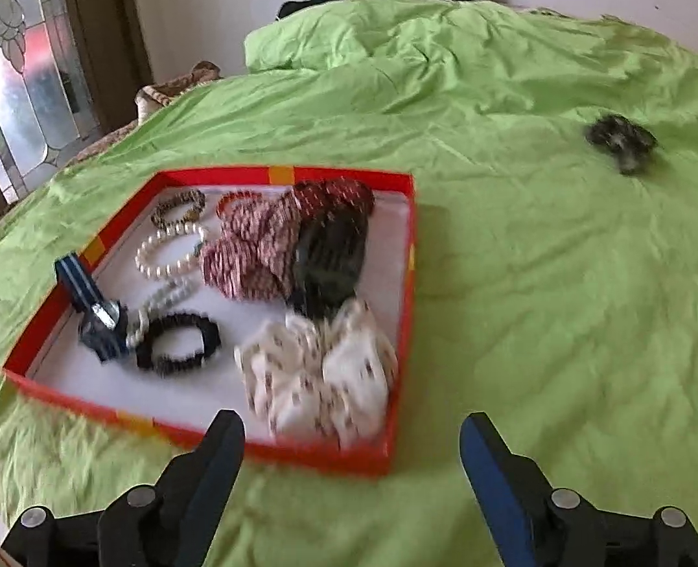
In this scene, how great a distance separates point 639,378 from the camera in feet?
0.66

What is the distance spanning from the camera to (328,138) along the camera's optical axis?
1.592 feet

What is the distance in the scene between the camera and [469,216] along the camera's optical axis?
339mm

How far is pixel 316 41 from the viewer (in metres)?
0.62

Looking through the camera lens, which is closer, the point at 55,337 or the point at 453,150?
the point at 55,337

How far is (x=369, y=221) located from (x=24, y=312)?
12.82 inches

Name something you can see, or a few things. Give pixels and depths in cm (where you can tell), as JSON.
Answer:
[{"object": "shallow red-rimmed tray", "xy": [402, 320], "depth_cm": 22.7}, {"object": "black scrunchie", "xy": [179, 341], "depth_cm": 24.2}, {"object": "pearl bracelet", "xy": [169, 252]}, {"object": "white patterned scrunchie", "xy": [320, 372], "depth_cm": 19.0}, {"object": "dark clip", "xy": [328, 262], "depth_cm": 23.6}, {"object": "blue watch", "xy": [96, 313], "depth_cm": 24.7}]

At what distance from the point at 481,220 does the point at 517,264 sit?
0.06 m

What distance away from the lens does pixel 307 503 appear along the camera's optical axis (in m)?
0.16

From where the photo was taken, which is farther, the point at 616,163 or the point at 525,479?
the point at 616,163

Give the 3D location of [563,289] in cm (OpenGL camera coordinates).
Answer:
(15.9, -0.2, -26.5)

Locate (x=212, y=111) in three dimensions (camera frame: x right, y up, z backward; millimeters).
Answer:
(-219, 281, -574)

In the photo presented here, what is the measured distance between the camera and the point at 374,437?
0.553ft

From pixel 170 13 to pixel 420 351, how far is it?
1.28 metres

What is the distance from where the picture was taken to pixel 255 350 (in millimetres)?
192

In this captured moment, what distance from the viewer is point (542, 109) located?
50.4 centimetres

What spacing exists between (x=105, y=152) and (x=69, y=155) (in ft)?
1.74
